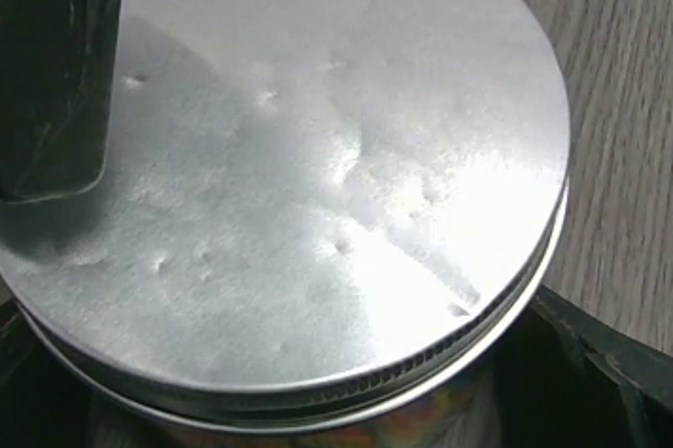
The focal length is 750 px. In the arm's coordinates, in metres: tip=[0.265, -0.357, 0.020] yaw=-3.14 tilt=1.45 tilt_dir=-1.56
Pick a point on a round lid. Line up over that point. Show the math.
Round lid: at (329, 189)
Where the gripper would land: (300, 289)
Gap right in the picture ≈ 0.009 m
Gap up in the picture ≈ -0.015 m (measured in the arm's xy plane; from this camera angle, the point appears above the landing spot)
Picture right, in the arm's axes = (cos(yaw), sin(yaw)) = (cos(-3.14), sin(-3.14)) = (-1.000, -0.002)
Picture up, in the arm's axes = (-sin(yaw), cos(yaw)) = (0.002, -1.000)
Move = gap right × picture right + gap up × picture up = 0.009 × (-1.000, -0.002) + (-0.015) × (0.002, -1.000) = (-0.009, 0.015) m
Goal = tip + move = (0.265, -0.357) + (-0.009, 0.015) = (0.256, -0.342) m
Length of the move = √((-0.009)² + 0.015²) = 0.017 m
Lined up already (within 0.02 m)? 0.017 < 0.02, so yes
